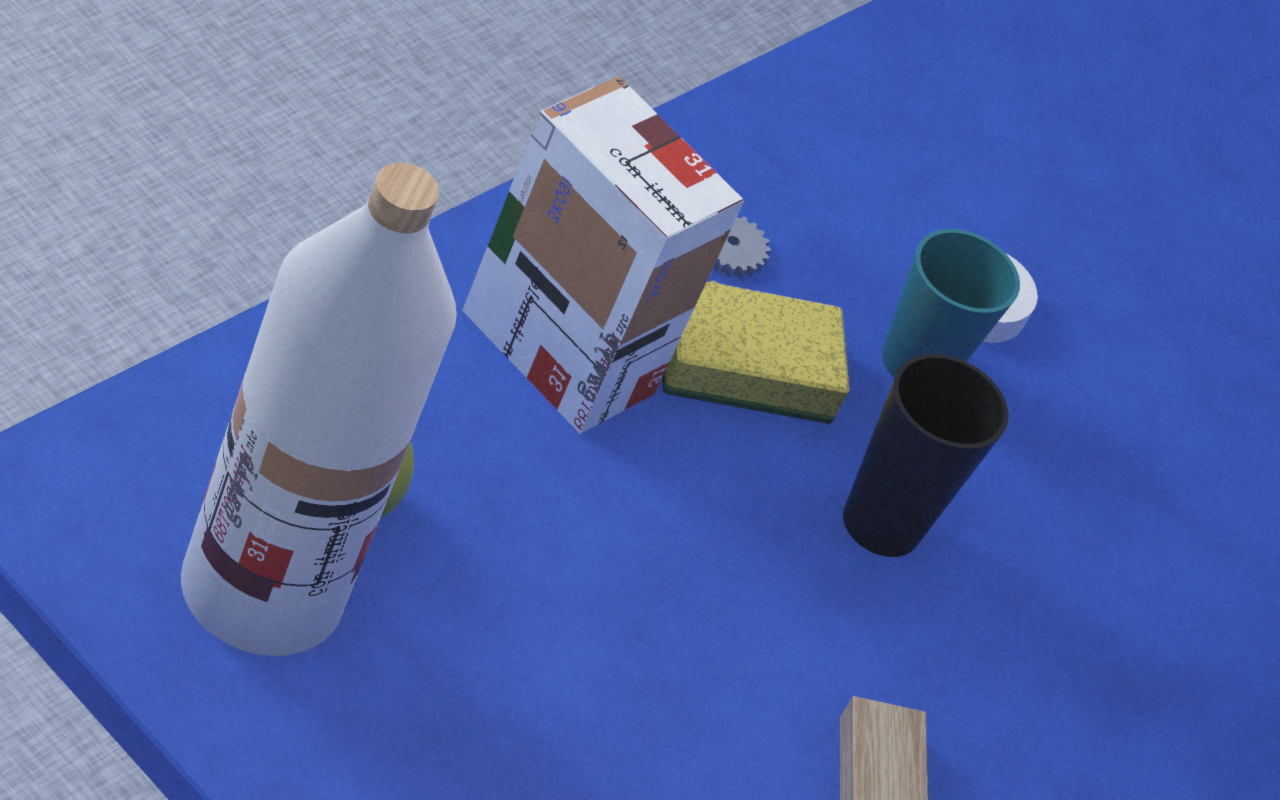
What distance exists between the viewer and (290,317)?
5.341 feet

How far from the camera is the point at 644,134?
1884mm

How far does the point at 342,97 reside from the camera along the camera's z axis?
130.14 inches

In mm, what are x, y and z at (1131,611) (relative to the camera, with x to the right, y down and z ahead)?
(284, 122, 1995)

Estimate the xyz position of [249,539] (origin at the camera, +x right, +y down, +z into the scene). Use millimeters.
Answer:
(-196, 70, 1729)

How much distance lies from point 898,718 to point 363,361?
40.7 centimetres

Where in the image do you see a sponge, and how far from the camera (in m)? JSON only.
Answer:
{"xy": [762, 354], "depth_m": 1.996}

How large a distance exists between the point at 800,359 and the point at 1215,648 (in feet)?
0.959

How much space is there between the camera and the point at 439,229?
2.029 m

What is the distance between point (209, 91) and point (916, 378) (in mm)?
1470

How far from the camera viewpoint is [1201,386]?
213.8 cm

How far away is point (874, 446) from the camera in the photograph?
1.923 m

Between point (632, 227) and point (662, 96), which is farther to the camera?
point (662, 96)

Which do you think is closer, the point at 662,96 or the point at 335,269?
the point at 335,269

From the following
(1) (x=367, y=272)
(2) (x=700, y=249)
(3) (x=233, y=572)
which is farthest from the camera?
(2) (x=700, y=249)

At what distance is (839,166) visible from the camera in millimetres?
2170

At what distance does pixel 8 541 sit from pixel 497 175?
61.02 inches

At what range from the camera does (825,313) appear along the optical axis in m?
2.034
